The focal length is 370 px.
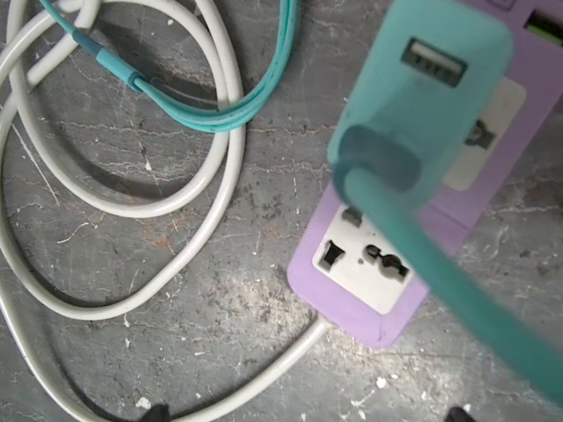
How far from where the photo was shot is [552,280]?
136 millimetres

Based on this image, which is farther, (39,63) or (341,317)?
(39,63)

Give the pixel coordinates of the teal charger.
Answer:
(425, 88)

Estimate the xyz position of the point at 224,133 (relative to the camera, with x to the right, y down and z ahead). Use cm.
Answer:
(-2.6, -3.4, 17.6)

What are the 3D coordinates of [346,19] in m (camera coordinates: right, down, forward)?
(0.027, -0.073, 0.150)

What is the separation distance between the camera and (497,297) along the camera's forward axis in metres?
0.145

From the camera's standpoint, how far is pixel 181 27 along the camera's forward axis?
0.600 ft

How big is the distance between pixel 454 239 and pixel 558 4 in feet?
0.234

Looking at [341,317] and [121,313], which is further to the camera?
[121,313]

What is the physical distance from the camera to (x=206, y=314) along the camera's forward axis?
0.210 m

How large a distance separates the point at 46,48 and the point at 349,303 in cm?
21.4

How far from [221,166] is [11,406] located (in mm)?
271

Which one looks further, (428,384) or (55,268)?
(55,268)

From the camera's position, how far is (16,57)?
0.692ft

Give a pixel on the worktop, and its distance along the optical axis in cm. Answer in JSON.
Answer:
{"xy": [237, 290], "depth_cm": 19.8}

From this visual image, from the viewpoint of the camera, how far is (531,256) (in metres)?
0.137

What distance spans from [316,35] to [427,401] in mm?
159

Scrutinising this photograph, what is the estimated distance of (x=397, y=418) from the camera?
17.3 cm

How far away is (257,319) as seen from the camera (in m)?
0.196
